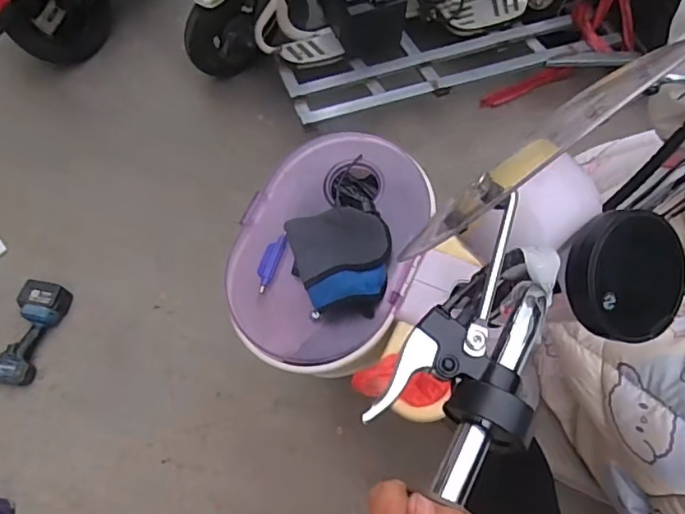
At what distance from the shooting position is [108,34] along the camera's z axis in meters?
2.04

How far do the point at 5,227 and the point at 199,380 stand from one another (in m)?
0.80

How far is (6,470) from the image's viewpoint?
1.32 metres

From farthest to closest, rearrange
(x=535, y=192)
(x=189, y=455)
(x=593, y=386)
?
1. (x=189, y=455)
2. (x=593, y=386)
3. (x=535, y=192)

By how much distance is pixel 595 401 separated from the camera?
0.76 meters

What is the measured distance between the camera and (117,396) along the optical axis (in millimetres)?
1395

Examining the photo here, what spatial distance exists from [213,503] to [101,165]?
3.479 ft

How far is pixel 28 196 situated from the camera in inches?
64.73

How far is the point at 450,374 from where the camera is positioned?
0.35 meters

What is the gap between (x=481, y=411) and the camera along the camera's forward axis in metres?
0.34

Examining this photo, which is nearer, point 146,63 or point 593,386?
point 593,386

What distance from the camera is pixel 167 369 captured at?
4.666ft

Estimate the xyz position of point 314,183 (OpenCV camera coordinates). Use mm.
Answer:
(-42, -113, 823)

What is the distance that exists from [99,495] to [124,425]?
0.16 metres

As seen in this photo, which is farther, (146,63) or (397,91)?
(146,63)

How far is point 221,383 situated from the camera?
4.551 ft

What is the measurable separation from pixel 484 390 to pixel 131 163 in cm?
158.6

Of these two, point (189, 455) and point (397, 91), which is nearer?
point (189, 455)

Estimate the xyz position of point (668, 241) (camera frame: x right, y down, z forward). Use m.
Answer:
(0.290, -0.014, 0.477)

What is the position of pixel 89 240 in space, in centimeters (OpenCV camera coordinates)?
(-76.1, -4.8, 162.2)

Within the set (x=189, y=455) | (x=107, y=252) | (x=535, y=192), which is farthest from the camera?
(x=107, y=252)

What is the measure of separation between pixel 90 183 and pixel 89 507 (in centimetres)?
92.7

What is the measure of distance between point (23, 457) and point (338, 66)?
141.3cm
